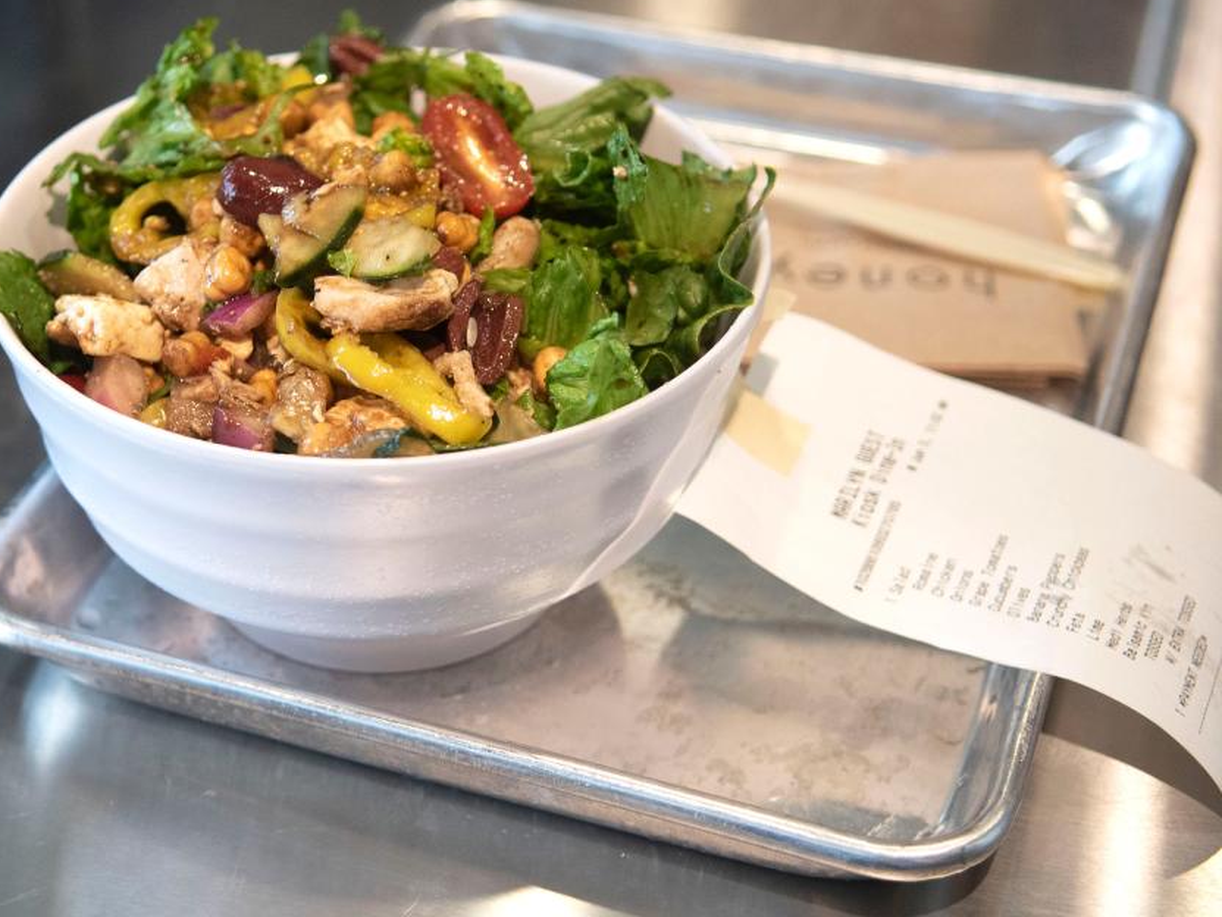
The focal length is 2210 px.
What is the depth value of the banana pepper slice at (379,371) (cm)? Just the number.

53

Is the white ceramic bowl at (389,512) farther from the camera than the green leafy vegetable at (190,90), or is it the other way around?

green leafy vegetable

How far is the metal tray at (683,617) from me, looking through this camera (cm)? Just the number.

62

distance the metal tray at (683,617) and the white ceramic bowl at (389,512)
Measure in cm. Just the number.

14

What distance is there between the banana pepper slice at (379,371) and the green leafy vegetable at (190,90) (cm)? Just the number.

12

depth of point (978,310)
Measure in cm. Just the number.

71

How do point (75,735) and point (1017,328) compare, which is closer to the camera?

point (75,735)

